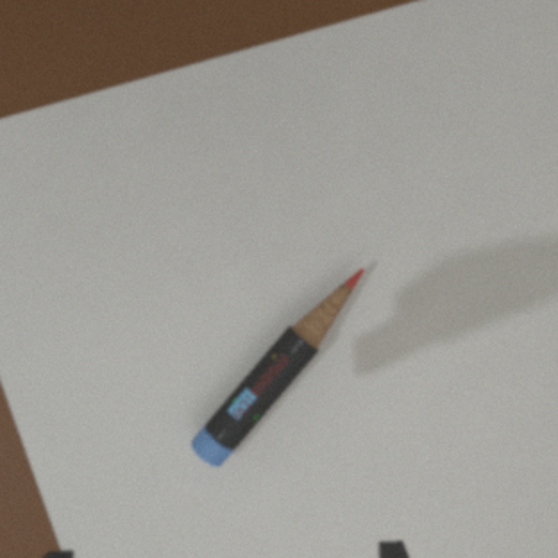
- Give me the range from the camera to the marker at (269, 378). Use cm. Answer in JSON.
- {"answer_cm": 25.3}
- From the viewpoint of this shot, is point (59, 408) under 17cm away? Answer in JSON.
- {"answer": false}
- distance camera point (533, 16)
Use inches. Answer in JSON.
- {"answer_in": 10.4}
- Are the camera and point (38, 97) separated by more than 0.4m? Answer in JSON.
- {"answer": false}
